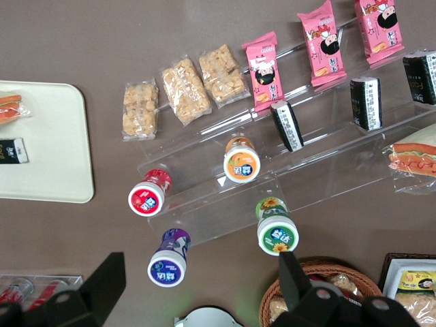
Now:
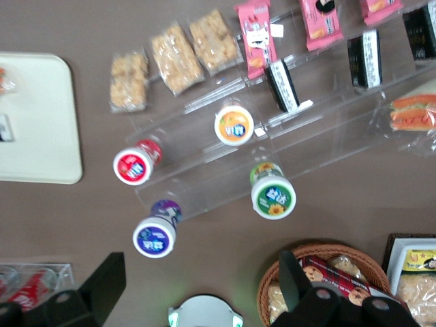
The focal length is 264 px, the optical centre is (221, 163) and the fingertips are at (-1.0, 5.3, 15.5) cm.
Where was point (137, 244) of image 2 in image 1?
[151, 275]
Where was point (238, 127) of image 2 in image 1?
[245, 166]
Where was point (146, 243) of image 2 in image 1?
[159, 274]
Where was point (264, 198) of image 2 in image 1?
[269, 237]
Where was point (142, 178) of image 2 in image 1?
[154, 210]
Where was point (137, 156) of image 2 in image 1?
[150, 191]
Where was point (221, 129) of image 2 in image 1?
[229, 167]
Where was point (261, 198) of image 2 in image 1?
[267, 237]
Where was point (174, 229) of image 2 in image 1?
[184, 260]
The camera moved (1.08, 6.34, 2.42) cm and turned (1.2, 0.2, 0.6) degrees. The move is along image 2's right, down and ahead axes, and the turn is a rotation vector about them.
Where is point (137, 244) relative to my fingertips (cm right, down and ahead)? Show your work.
Match in image 1: (151, 275)
Lens distortion: small
With the camera's turn undone = (151, 275) rotated by (-1.2, -0.2, -0.6) degrees = (151, 282)
Disparity in y = 282 - 244 = 38 px
Pixels from centre = 282 - 163 = 119 px
Depth = (focal length · move down - pixels from centre · move ahead) / disparity = (264 · 6.34 - 119 · 2.42) / 38 = (1673.76 - 287.98) / 38 = 1385.78 / 38 = 36.5 cm
Right of the camera = (x - centre x) · depth / focal length = (137 - 221) · 36.5 / 264 = -11.6 cm
Down from the camera = (y - centre y) · depth / focal length = (244 - 163) · 36.5 / 264 = 11.2 cm
From the fingertips = (right, down, depth) - fingertips = (-11.6, 11.2, 36.5) - (-1.0, 5.3, 15.5) = (-10.6, 5.9, 21.0) cm
Is that point where the fingertips would close? no
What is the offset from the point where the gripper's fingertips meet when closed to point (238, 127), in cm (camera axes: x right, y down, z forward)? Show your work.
Match in image 1: (245, 166)
Lens distortion: small
With the camera's turn undone = (245, 166) rotated by (-1.2, -0.2, -0.6) degrees = (244, 171)
Disparity in y = 171 - 127 = 44 px
Pixels from centre = 171 - 163 = 8 px
Depth = (focal length · move down - pixels from centre · move ahead) / disparity = (264 · 6.34 - 8 · 2.42) / 44 = (1673.76 - 19.36) / 44 = 1654.4 / 44 = 37.6 cm
Right of the camera ≈ 2.4 cm
Down from the camera ≈ -5.3 cm
From the fingertips = (right, down, depth) - fingertips = (2.4, -5.3, 37.6) - (-1.0, 5.3, 15.5) = (3.4, -10.6, 22.1) cm
Is that point where the fingertips would close? no
